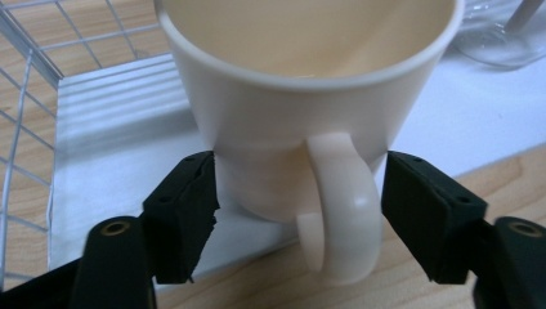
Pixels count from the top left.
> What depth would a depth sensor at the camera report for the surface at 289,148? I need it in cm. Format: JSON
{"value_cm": 7.5}
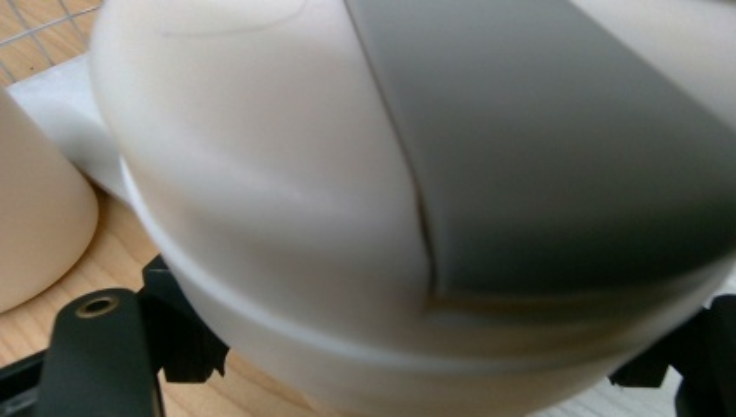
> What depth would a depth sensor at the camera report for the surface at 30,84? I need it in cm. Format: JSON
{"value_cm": 24.0}
